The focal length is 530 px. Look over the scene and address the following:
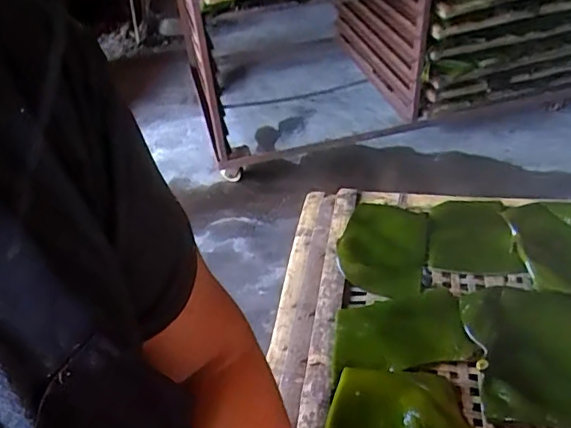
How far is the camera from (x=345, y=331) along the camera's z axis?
2.293 ft

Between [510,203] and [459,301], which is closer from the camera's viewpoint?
[459,301]

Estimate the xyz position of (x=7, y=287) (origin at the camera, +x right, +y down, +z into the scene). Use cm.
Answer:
(-10.1, 2.7, 18.8)

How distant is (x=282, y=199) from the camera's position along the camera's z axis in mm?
2619

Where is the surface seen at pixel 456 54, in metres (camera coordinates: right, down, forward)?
(0.866, -0.812, 2.702)

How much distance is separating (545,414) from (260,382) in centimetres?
38.6

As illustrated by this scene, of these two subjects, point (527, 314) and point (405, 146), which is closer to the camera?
point (527, 314)

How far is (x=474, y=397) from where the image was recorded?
623 mm

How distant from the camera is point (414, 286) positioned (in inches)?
29.42

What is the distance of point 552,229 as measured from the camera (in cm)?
81.7

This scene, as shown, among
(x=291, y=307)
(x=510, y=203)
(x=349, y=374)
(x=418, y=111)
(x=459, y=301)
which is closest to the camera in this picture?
(x=349, y=374)

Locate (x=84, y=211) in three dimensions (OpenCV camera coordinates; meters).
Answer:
(-0.083, -0.001, 0.215)

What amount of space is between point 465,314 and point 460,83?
2322 millimetres

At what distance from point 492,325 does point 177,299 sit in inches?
20.32

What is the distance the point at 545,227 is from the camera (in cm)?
82.1

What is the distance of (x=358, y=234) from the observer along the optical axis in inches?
33.07

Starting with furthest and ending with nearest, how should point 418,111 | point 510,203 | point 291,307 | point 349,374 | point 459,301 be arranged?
point 418,111 → point 510,203 → point 291,307 → point 459,301 → point 349,374

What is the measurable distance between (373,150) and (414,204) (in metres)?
1.944

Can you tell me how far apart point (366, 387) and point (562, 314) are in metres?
0.279

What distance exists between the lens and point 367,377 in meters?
0.637

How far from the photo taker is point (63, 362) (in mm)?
200

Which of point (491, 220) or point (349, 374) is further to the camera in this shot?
point (491, 220)

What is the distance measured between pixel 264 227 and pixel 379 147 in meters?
0.940
